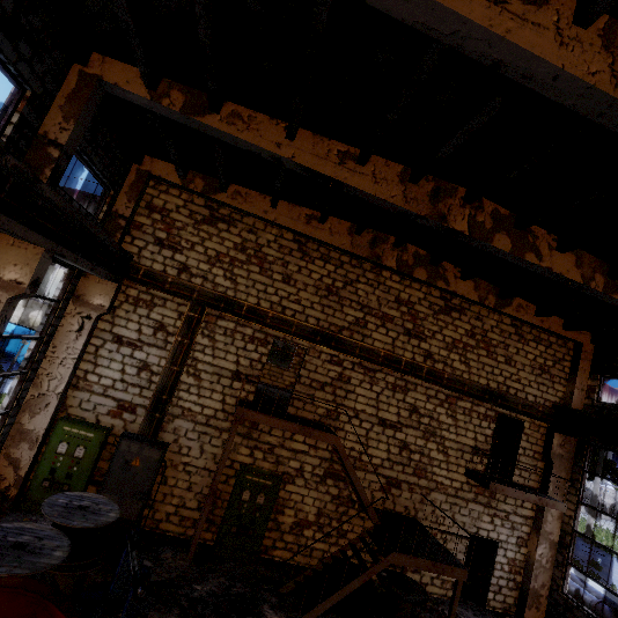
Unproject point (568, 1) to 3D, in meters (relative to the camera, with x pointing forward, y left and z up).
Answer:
(4.28, -3.15, 3.72)

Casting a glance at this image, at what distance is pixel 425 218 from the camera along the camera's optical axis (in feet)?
28.6

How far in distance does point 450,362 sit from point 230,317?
8068mm

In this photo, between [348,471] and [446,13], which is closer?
[446,13]

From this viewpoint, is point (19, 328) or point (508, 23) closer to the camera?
point (508, 23)

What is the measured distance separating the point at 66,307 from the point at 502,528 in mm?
16273

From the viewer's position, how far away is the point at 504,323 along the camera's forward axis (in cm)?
1407

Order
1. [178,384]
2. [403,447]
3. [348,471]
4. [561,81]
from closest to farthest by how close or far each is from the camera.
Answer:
[561,81]
[348,471]
[178,384]
[403,447]

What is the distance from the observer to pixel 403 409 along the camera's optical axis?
1303 centimetres

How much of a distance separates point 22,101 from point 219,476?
9.53 m

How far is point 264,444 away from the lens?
476 inches

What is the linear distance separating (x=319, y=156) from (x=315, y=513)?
1079 cm

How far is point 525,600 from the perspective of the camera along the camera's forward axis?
1283 centimetres

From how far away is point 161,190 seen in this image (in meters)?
12.2

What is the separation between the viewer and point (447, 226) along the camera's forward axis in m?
8.75

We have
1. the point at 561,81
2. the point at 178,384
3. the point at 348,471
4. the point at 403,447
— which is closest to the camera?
the point at 561,81

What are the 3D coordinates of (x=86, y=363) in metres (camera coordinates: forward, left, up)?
(11.39, 6.65, -1.64)

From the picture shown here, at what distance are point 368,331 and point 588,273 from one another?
658 cm

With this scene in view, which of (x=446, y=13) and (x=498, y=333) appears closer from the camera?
(x=446, y=13)

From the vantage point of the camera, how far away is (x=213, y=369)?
473 inches

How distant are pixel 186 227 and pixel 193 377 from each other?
4882mm

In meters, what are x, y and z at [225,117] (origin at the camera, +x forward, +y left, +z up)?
(8.01, 1.81, 4.15)

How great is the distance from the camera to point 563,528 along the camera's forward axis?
1318 cm
